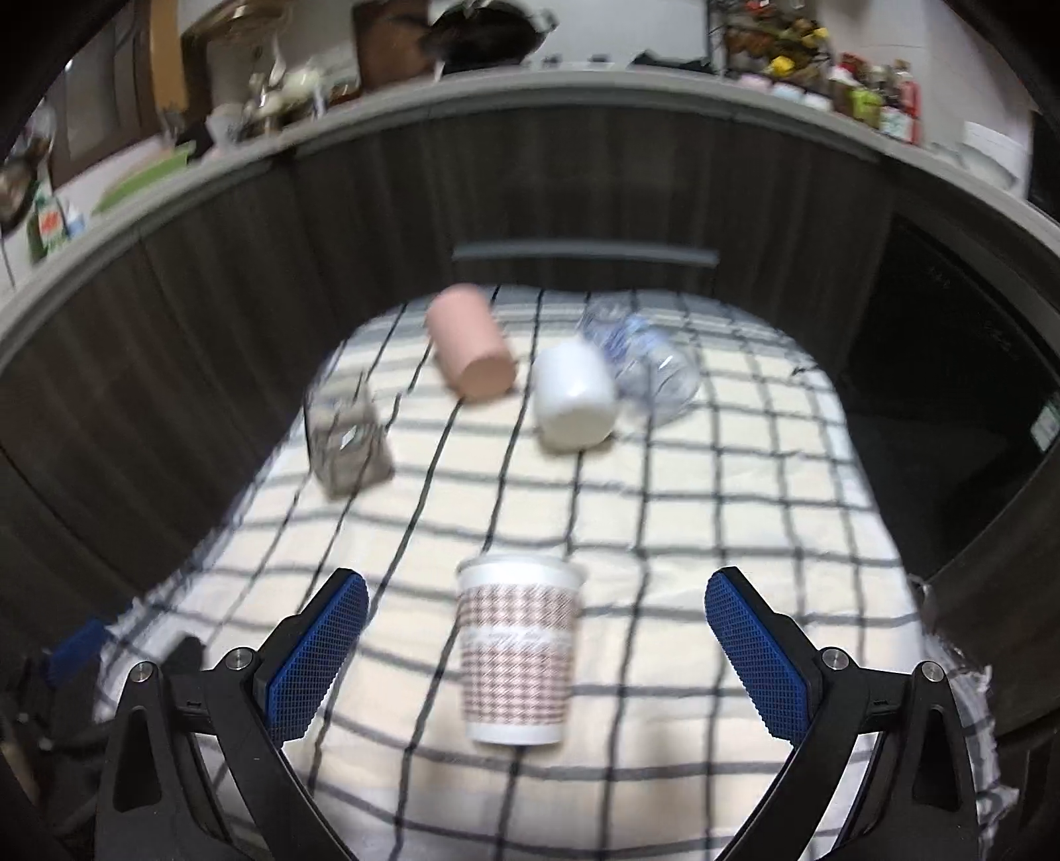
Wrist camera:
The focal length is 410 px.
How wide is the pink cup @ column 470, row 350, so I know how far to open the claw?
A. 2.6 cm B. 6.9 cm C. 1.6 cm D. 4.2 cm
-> B
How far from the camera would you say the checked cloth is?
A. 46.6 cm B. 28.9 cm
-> B
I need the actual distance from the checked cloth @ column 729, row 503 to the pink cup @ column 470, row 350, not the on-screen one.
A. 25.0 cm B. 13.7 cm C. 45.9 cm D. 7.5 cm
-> A
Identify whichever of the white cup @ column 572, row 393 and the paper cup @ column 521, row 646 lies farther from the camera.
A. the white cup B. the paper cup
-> A
